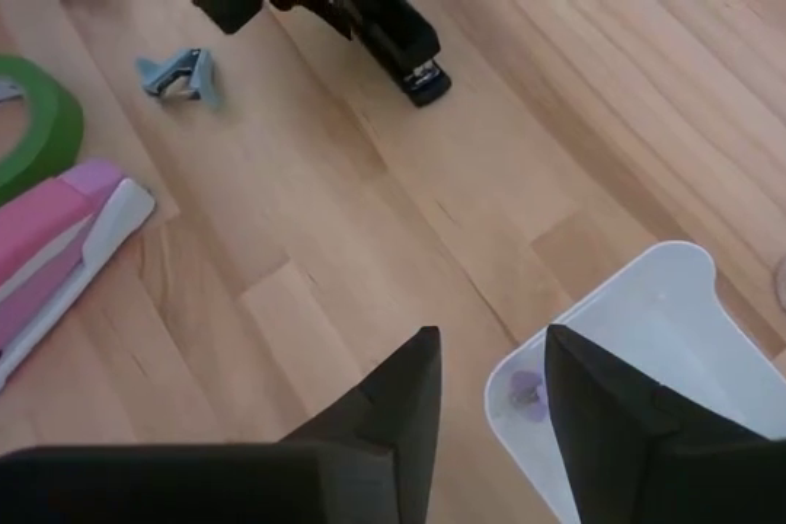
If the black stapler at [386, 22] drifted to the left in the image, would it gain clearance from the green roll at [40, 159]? no
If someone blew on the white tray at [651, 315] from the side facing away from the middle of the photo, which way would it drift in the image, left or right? left
